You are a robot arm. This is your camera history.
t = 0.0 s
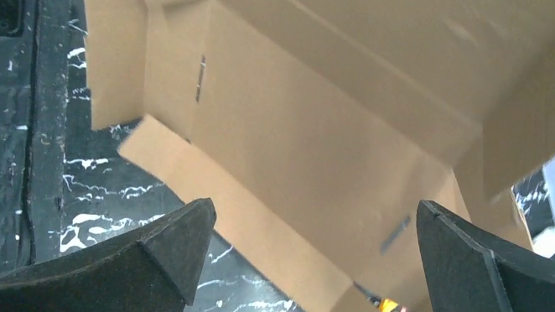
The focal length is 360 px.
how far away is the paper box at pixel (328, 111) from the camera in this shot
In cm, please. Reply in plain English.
About 31.4 cm from the camera.

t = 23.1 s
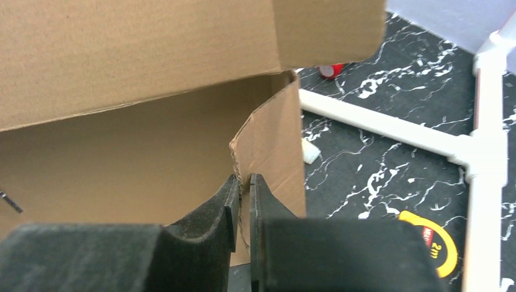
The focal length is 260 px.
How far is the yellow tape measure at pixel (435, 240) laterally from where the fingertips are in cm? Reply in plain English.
Best guess: 18.0 cm right.

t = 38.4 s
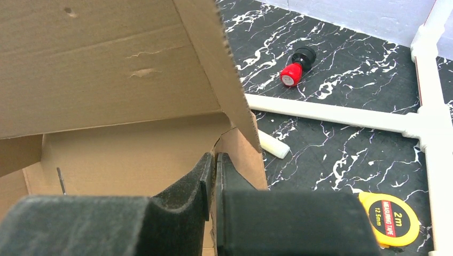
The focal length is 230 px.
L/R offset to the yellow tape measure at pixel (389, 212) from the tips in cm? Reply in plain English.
About 19.0 cm right, I think.

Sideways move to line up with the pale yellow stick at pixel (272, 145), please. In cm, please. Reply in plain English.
Maybe 7.8 cm right.

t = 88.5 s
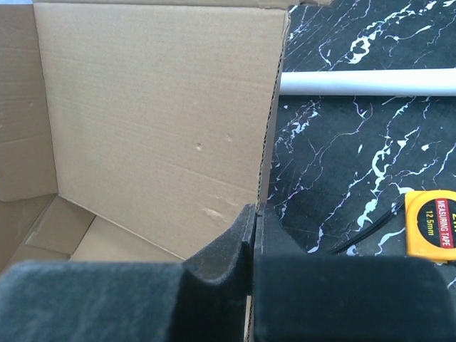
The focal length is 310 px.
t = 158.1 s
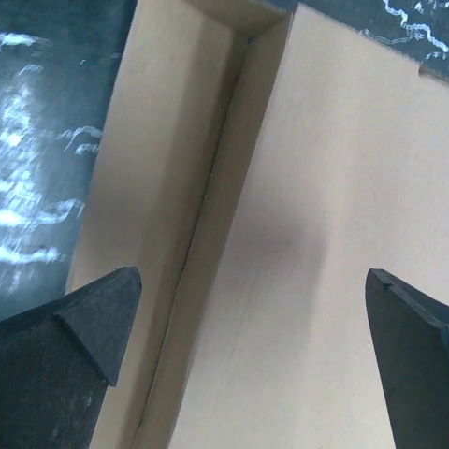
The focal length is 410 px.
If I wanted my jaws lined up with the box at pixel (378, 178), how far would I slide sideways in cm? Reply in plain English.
5.6 cm right, more or less.

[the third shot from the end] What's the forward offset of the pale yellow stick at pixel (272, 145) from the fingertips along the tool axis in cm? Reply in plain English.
About 12.4 cm.

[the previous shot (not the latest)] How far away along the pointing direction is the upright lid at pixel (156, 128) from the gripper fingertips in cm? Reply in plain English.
About 8.7 cm.

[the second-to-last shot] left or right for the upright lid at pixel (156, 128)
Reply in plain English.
Looks like left.

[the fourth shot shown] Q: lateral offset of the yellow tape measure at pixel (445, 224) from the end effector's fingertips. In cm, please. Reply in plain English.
14.2 cm right or so.

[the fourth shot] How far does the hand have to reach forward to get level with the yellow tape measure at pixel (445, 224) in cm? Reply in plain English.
3.9 cm from the fingertips.

